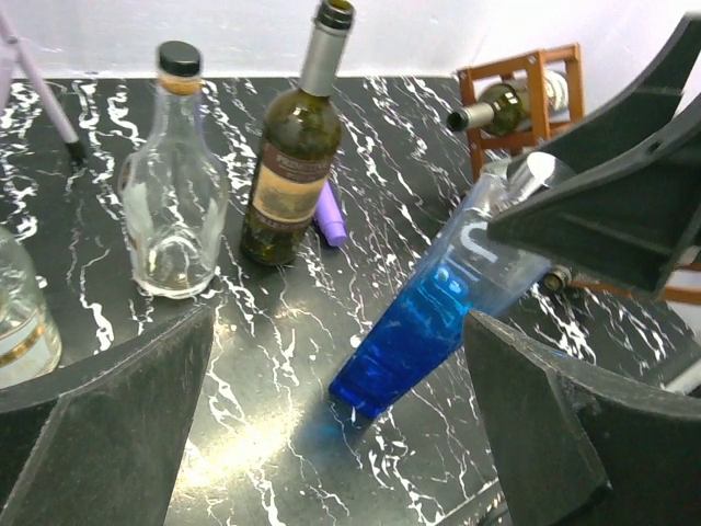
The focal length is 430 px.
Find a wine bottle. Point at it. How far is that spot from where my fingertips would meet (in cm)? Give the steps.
Where the fingertips would meet: at (337, 319), depth: about 14.9 cm
Wine bottle: at (300, 139), depth: about 37.5 cm
Ahead = object depth - fingertip depth = 37.5 - 14.9 = 22.6 cm
Right of the fingertips: about -3.5 cm
Down from the fingertips: about -12.9 cm
Distance = sqrt(ahead^2 + right^2 + down^2) = sqrt(22.6^2 + (-3.5)^2 + (-12.9)^2) = 26.3 cm
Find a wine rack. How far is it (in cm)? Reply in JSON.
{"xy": [531, 63], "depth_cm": 55.1}
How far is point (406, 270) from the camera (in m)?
0.584
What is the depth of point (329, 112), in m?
0.378
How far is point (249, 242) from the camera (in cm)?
49.4
